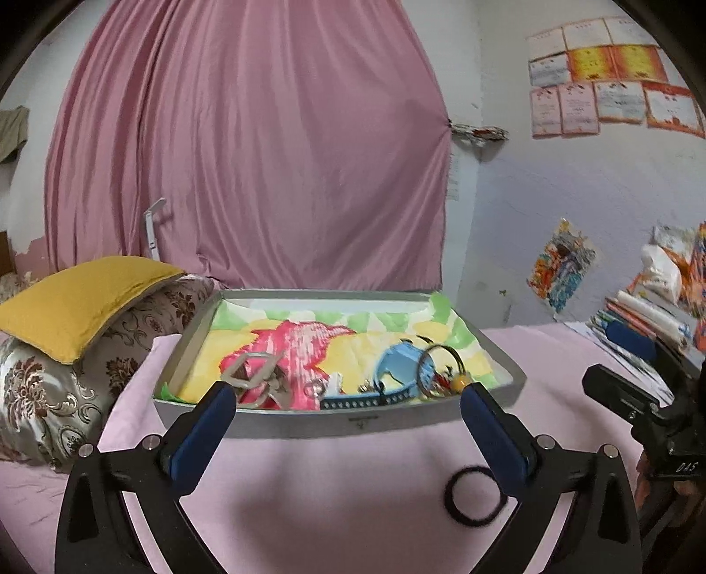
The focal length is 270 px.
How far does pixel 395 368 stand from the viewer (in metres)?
0.26

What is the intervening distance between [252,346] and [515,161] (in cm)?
145.6

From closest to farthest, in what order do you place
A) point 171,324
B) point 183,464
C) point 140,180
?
1. point 183,464
2. point 171,324
3. point 140,180

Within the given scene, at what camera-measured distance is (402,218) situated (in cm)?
134.7

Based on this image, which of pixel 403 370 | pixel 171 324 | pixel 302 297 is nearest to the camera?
pixel 403 370

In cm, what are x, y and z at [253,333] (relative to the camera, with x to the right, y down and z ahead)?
(-12.2, 3.3, 33.0)

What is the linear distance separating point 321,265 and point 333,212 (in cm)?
27.5

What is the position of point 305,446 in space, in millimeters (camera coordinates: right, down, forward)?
(-34, 107, 189)

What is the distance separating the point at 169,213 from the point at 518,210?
5.775 feet

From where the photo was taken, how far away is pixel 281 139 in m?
1.06

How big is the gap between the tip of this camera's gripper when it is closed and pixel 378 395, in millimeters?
92

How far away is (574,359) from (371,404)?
0.38 metres

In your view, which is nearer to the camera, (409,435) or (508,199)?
(409,435)

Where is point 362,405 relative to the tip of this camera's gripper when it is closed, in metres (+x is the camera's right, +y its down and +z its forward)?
(0.011, 0.046, 0.084)

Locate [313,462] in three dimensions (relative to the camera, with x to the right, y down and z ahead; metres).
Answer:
(-0.026, 0.114, 0.176)

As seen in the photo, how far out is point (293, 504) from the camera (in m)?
0.14

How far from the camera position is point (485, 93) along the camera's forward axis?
1.11m

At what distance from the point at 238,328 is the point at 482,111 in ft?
5.79

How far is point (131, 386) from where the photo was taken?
20.3 cm

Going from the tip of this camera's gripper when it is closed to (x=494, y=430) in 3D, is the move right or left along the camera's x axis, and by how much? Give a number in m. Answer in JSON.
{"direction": "right", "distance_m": 0.049}

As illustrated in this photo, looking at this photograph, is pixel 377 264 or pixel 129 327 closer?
pixel 129 327

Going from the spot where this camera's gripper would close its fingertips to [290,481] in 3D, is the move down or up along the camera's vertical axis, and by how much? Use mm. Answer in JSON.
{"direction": "down", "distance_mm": 86}

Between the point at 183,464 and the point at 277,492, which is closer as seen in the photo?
the point at 183,464

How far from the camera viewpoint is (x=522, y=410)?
0.23m

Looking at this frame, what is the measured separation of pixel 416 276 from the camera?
1.50 metres

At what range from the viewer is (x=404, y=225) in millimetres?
1358

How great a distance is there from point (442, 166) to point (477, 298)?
77.8cm
